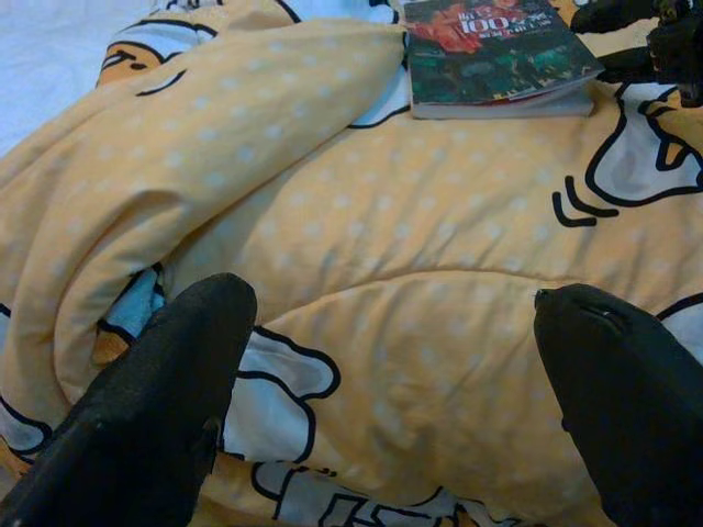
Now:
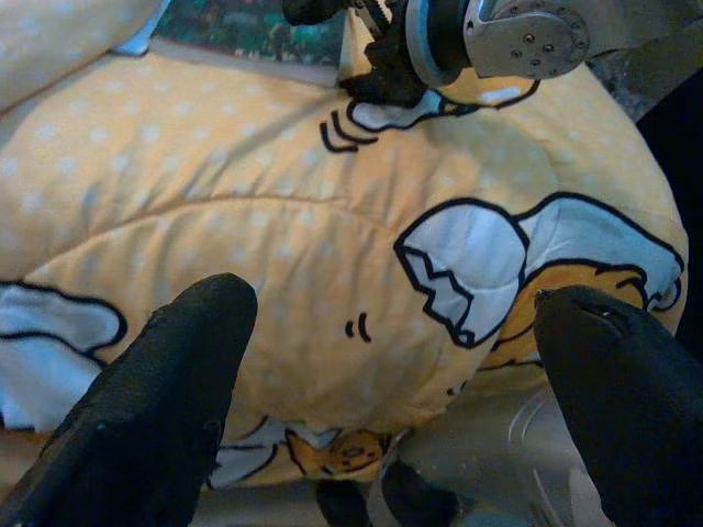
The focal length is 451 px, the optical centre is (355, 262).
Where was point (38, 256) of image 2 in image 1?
[278, 308]
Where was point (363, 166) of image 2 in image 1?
[601, 243]
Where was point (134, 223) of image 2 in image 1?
[363, 287]
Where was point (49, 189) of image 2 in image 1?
[296, 249]
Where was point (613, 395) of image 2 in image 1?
on the gripper
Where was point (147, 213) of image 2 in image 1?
[376, 278]
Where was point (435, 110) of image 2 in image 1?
[692, 183]
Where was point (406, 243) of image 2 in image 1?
hidden
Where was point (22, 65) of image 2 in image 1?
[287, 141]
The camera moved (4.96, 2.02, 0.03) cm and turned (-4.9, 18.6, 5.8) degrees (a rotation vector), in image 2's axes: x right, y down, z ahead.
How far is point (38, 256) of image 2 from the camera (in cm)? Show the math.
Same point in image 1: (278, 308)
Lens distortion: small
Without the rotation = (278, 308) rotated by (4.9, -18.6, -5.8) degrees = (117, 288)
Disparity in x = 117 - 38 = 79 px
Pixels from centre = 117 - 355 = -238 px
Depth = (focal length * move right - pixels from centre * move ahead) / disparity = (451 * 4.96 - (-238) * 0.03) / 79 = (2236.96 - (-7.14)) / 79 = 2244.1 / 79 = 28.4 cm
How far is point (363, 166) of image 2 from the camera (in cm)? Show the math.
Same point in image 1: (601, 243)
Lens distortion: small
Without the rotation = (601, 243) rotated by (4.9, -18.6, -5.8) degrees = (431, 193)
Disparity in x = 431 - 363 = 68 px
Pixels from centre = 431 - 355 = 76 px
Depth = (focal length * move right - pixels from centre * move ahead) / disparity = (451 * 4.96 - 76 * 0.03) / 68 = (2236.96 - 2.28) / 68 = 2234.68 / 68 = 32.9 cm
